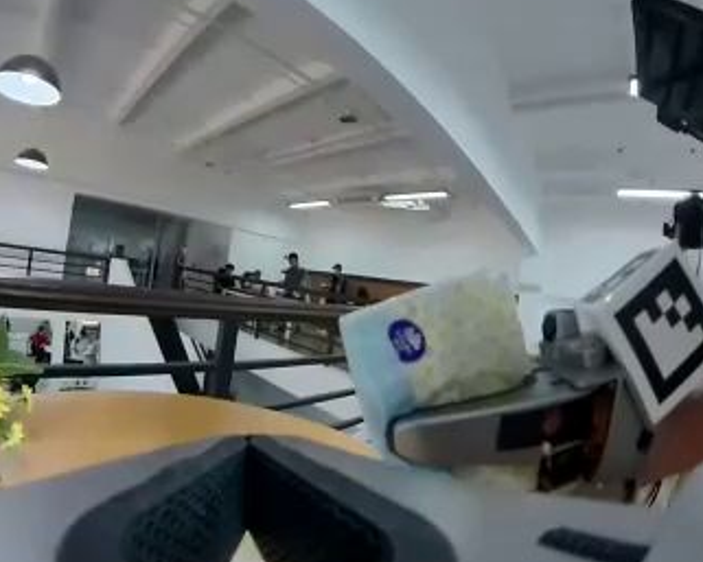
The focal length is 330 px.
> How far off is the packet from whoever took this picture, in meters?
about 0.18 m
